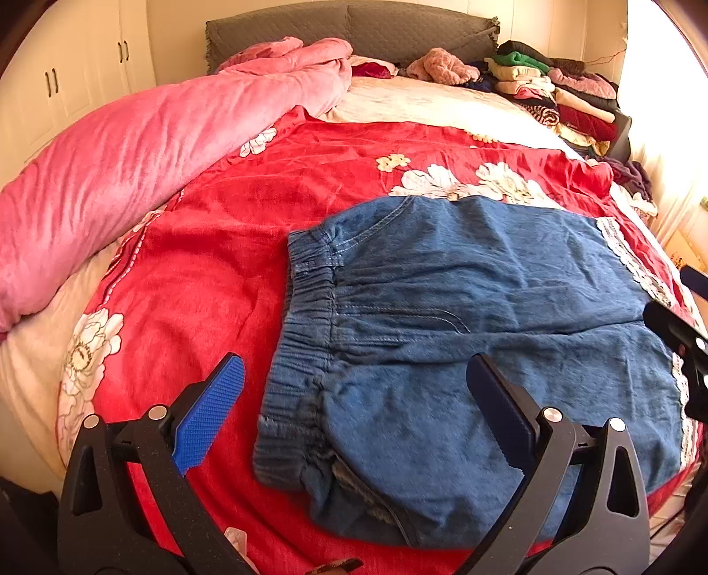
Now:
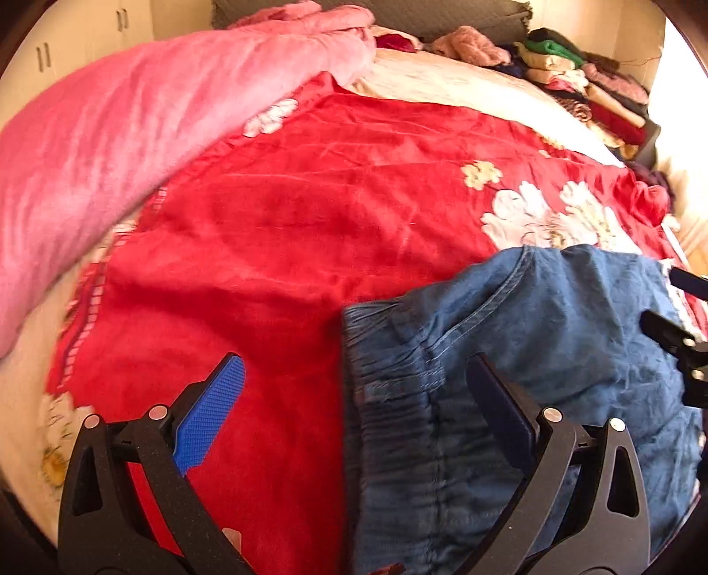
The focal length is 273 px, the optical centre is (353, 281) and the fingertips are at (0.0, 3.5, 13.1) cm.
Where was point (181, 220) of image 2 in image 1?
[198, 202]
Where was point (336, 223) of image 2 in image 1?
[290, 196]
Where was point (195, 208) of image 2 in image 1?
[207, 195]
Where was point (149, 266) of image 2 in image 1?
[178, 224]
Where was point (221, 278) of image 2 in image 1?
[223, 225]
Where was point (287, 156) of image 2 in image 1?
[266, 167]
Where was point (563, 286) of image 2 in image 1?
[440, 216]
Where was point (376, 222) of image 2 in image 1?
[313, 193]
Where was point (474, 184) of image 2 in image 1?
[385, 168]
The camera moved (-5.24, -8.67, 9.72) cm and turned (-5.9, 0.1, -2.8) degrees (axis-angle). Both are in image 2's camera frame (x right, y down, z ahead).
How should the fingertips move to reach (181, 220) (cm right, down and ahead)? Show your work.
Match in image 1: (198, 202)
Lens distortion: too large to triangulate
Depth by eye ≈ 17.3 cm
Right of the camera ≈ -13.0 cm
Down from the camera ≈ -4.6 cm
Offset = (right, down, depth) - fingertips = (-13.0, -4.6, 17.3) - (0.0, 3.5, 13.1) = (-13.0, -8.1, 4.2) cm
Between the fingers? no
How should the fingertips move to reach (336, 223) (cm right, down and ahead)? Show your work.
Match in image 1: (290, 196)
Lens distortion: too large to triangulate
Depth by eye ≈ 17.3 cm
Right of the camera = (x - centre x) · depth / focal length = (336 - 353) · 17.3 / 273 = -1.1 cm
Down from the camera = (y - centre y) · depth / focal length = (223 - 281) · 17.3 / 273 = -3.7 cm
Offset = (right, down, depth) - fingertips = (-1.1, -3.7, 17.3) - (0.0, 3.5, 13.1) = (-1.1, -7.2, 4.2) cm
Between the fingers? no
